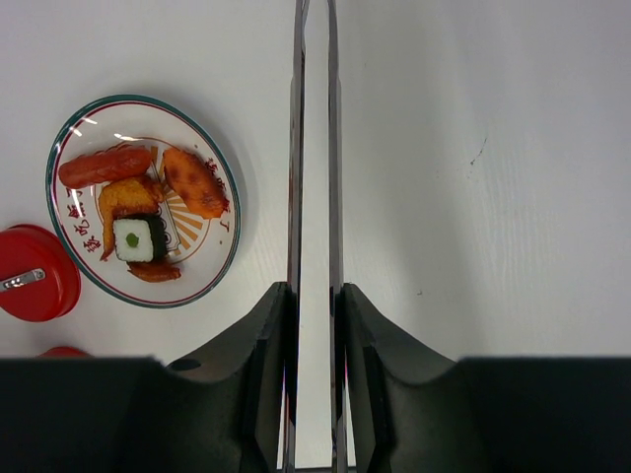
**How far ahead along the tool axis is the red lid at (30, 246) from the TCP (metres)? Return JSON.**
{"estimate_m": 0.168}

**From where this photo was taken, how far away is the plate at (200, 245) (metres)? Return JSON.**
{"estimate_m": 0.372}

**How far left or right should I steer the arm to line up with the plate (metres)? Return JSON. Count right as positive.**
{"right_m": -0.112}

